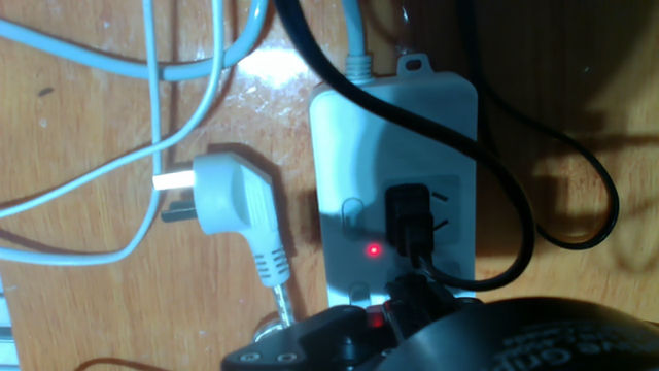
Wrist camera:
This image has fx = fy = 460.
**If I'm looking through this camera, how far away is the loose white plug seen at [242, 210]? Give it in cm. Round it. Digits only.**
20

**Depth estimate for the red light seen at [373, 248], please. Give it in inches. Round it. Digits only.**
8

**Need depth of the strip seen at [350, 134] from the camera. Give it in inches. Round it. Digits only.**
8

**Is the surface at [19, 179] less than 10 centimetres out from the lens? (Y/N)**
N

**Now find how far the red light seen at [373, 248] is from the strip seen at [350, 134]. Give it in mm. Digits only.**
54

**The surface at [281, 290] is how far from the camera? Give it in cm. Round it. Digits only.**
23

